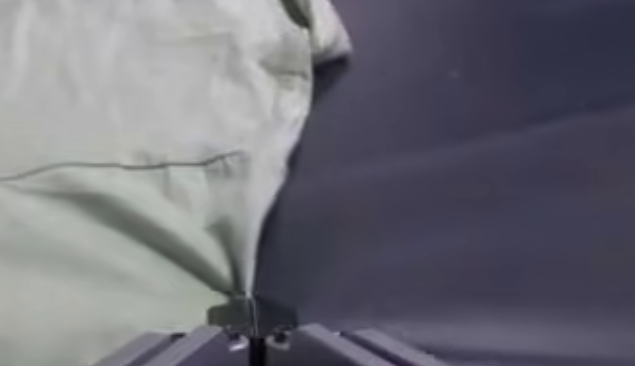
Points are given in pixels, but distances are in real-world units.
- pixel (364, 75) distance from pixel (95, 256): 18.4cm
- true distance pixel (341, 77) to pixel (545, 85): 10.7cm
- Euclidean pixel (421, 185)–pixel (52, 166): 16.5cm
- nearer item, pixel (341, 77) vs pixel (421, 185): pixel (421, 185)
- pixel (364, 75) depth value: 36.1cm
- pixel (52, 166) observed depth: 27.6cm
